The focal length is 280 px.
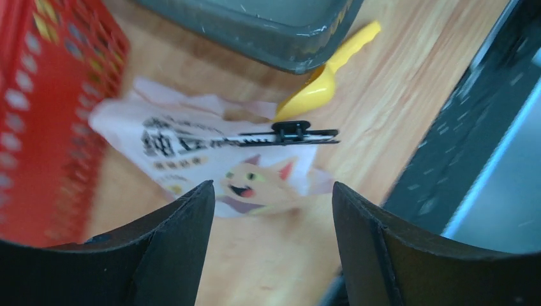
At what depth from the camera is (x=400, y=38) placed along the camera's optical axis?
444mm

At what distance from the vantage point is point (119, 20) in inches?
15.91

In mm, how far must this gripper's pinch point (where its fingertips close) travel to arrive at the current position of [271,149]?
142

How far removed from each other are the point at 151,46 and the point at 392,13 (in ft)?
1.251

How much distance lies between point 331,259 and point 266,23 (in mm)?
363

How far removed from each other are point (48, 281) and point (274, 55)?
347 millimetres

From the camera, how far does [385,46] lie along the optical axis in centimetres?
44.2

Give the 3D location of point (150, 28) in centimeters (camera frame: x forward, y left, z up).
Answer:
(40.9, 18.7, 19.0)

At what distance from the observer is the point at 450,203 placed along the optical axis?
457mm

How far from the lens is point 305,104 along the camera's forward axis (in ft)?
1.241

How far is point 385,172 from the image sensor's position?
451mm

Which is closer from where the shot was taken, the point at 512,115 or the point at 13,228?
the point at 13,228

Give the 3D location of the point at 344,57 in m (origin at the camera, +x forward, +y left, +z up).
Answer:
(0.408, -0.103, 0.146)

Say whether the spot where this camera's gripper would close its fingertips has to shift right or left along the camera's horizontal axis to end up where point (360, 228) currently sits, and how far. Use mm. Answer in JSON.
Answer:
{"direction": "right", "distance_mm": 33}

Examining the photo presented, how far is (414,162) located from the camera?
453mm

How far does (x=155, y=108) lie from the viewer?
29.4 cm

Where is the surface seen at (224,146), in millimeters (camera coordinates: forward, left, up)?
(282, 52, 9)

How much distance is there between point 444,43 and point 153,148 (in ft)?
1.550

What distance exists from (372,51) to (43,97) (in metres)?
0.429

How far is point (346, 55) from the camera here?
410mm

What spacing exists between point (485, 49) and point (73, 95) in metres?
0.599

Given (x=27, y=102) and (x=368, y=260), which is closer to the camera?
(x=368, y=260)

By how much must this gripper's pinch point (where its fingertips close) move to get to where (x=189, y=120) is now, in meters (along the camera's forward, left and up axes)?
(0.140, 0.088, 0.054)

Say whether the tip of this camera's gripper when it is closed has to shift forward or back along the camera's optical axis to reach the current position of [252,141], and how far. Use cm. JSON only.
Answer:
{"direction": "forward", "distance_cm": 12.3}

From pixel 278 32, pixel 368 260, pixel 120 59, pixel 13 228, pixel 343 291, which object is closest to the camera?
pixel 368 260

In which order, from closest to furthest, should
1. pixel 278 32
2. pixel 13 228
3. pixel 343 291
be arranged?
pixel 13 228, pixel 278 32, pixel 343 291
